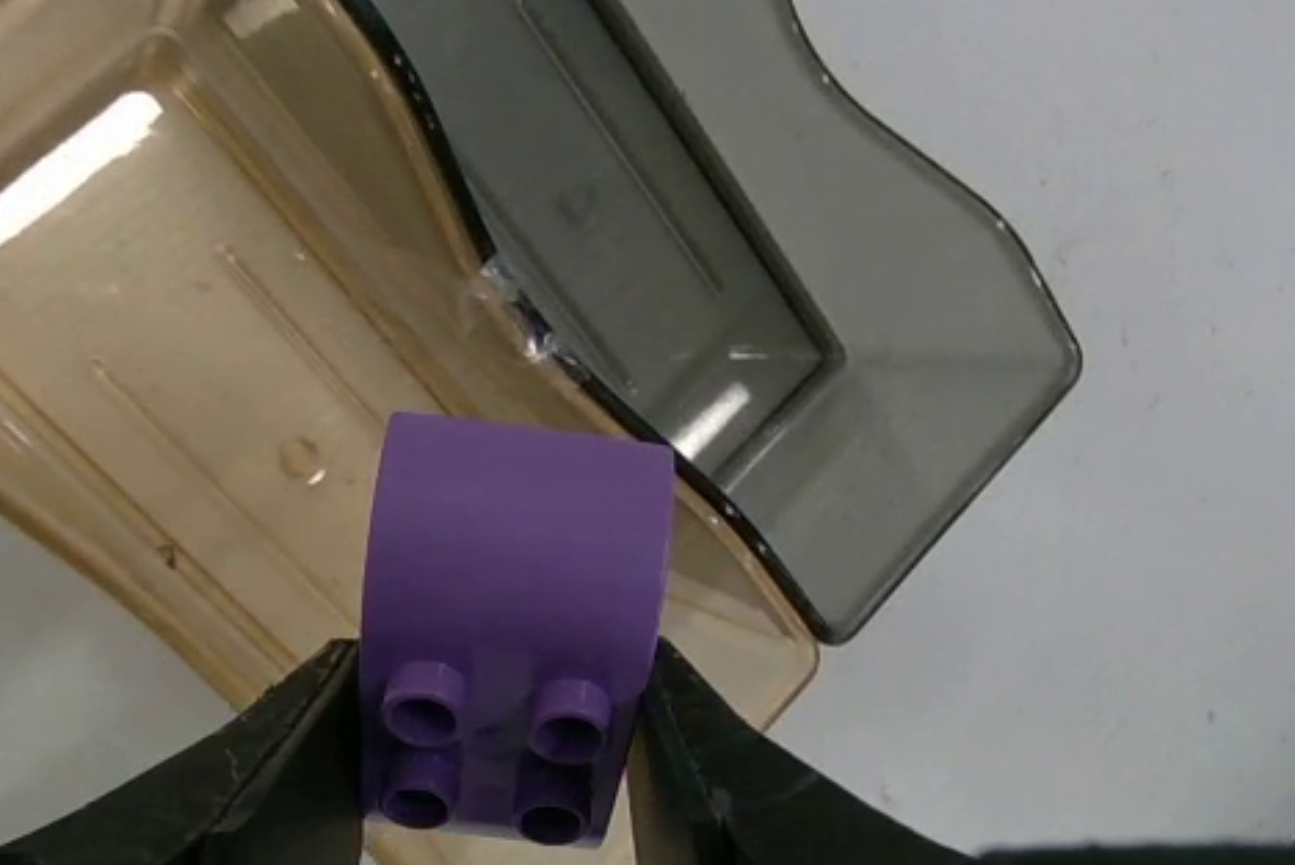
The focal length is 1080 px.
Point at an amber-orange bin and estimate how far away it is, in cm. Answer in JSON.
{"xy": [114, 333], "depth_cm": 19.8}
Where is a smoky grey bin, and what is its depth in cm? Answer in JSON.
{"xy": [749, 277], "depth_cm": 25.1}
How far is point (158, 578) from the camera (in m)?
0.21
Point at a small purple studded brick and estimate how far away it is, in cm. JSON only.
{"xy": [506, 609], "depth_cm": 11.3}
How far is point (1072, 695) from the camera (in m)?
0.32
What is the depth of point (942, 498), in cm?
20.6
